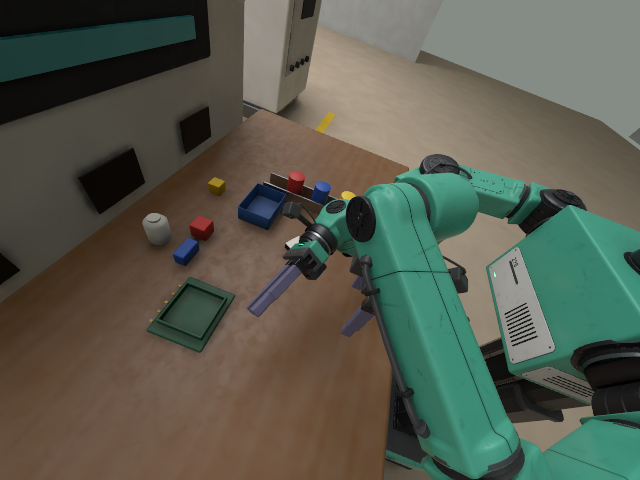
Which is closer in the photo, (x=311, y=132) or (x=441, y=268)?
(x=441, y=268)

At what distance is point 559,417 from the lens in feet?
1.888

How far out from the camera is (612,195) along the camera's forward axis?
4.200 m

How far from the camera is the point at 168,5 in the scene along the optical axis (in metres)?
0.618

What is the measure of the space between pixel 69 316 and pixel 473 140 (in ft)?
17.025

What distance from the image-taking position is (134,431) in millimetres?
409

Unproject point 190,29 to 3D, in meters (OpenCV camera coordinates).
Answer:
(-0.359, -0.584, 0.689)

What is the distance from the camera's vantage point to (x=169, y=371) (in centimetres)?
47.1

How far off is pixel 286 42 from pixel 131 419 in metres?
2.821

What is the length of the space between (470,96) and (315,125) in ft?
17.558

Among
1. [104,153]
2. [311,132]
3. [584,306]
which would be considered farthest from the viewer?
[311,132]

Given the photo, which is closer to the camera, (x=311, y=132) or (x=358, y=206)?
(x=358, y=206)

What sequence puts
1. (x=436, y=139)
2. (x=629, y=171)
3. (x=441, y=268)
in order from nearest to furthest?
(x=441, y=268)
(x=436, y=139)
(x=629, y=171)

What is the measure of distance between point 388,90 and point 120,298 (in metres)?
5.543

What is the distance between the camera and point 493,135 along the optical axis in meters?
4.670

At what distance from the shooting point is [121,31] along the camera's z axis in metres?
0.524

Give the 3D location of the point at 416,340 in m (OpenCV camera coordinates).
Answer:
(0.070, 0.073, 0.181)

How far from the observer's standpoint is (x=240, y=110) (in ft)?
3.820

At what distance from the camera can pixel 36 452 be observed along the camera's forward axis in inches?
14.55

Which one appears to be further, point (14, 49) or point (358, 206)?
point (14, 49)

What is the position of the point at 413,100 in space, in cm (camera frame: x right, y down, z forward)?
(181.2, -270.3, 481.9)

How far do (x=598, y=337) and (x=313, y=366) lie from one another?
0.461 metres

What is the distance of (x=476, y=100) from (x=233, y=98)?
7.137m
